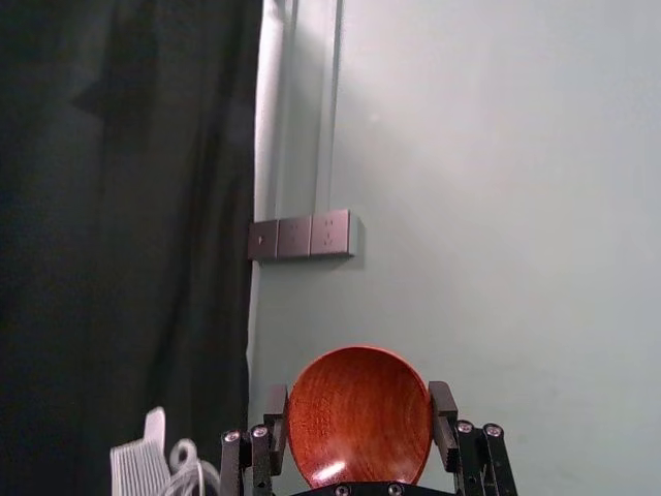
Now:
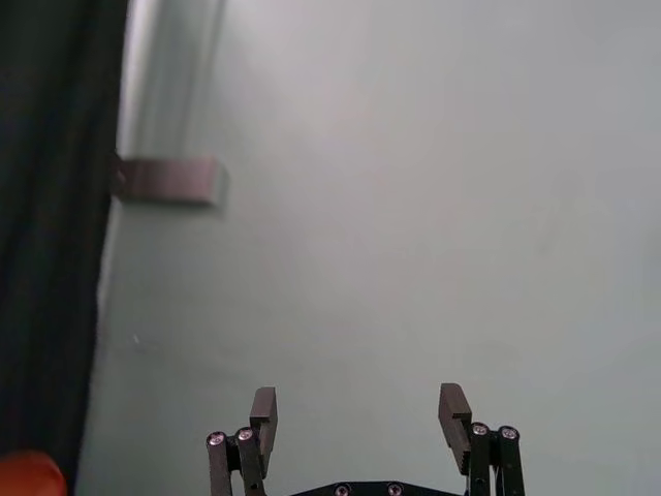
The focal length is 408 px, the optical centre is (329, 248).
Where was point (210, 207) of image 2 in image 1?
[349, 258]
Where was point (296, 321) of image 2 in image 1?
[458, 367]
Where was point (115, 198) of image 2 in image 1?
[255, 264]
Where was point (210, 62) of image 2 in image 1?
[332, 124]
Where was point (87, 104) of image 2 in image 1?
[228, 179]
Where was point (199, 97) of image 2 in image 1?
[325, 157]
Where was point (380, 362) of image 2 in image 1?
[566, 406]
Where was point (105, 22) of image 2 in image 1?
[238, 106]
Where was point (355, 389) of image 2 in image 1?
[540, 439]
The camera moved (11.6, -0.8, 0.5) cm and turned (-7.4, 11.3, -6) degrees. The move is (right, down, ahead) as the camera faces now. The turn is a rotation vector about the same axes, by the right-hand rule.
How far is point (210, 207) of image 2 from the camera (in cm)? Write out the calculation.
In image 1: (349, 258)
Lens distortion: small
Without the rotation = (349, 258) rotated by (7.4, -11.3, 6) degrees = (270, 203)
Parallax in x = 270 − 210 = 60 px
Pixels from centre = 270 − 329 = -59 px
Depth = (focal length × move right − pixels from centre × move ahead) / parallax = (408 × 11.6 − (-59) × 0.5) / 60 = (4732.8 − (-29.5)) / 60 = 4762.3 / 60 = 79.4 cm
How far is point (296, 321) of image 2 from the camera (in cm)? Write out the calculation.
In image 1: (458, 367)
Lens distortion: small
Without the rotation = (458, 367) rotated by (7.4, -11.3, 6) degrees = (362, 316)
Parallax in x = 362 − 296 = 66 px
Pixels from centre = 362 − 329 = 33 px
Depth = (focal length × move right − pixels from centre × move ahead) / parallax = (408 × 11.6 − 33 × 0.5) / 66 = (4732.8 − 16.5) / 66 = 4716.3 / 66 = 71.5 cm
